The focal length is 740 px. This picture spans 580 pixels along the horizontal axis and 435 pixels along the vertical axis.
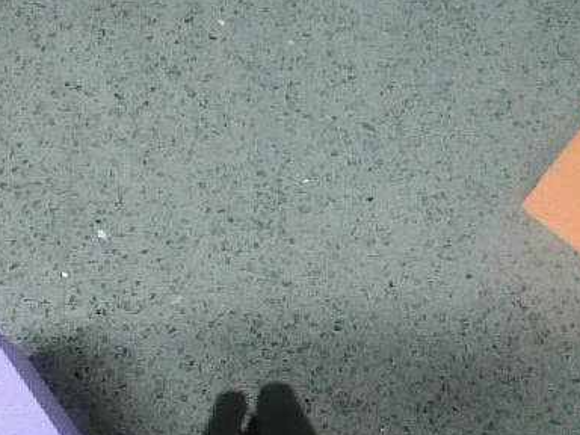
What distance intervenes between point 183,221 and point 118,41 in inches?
3.57

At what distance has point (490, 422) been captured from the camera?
26.9cm

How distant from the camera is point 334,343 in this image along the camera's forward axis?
276 mm

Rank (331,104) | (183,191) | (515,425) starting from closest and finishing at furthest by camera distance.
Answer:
(515,425) → (183,191) → (331,104)

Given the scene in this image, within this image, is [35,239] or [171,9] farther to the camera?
[171,9]

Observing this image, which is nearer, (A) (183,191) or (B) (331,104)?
(A) (183,191)

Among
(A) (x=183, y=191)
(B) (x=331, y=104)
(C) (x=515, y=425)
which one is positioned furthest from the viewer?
(B) (x=331, y=104)

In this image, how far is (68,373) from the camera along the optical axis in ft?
0.868

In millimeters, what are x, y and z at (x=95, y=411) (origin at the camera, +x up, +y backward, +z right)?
(-69, -260, -69)

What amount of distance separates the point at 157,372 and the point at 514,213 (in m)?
0.153

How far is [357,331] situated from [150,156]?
109mm

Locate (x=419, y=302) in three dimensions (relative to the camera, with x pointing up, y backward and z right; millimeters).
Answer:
(-33, -285, 49)

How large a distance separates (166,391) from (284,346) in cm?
4.6

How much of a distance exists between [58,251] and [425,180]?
149mm

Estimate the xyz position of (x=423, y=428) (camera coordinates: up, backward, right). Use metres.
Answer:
(-0.075, -0.266, 0.047)

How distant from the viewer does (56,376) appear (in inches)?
10.39

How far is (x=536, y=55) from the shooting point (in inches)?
13.21

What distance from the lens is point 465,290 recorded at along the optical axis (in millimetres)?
288

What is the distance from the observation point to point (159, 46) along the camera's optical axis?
325mm

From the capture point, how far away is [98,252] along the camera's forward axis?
284 mm

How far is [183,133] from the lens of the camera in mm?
308

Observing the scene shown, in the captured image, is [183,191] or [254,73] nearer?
[183,191]

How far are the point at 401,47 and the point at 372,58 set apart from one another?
1.4 centimetres
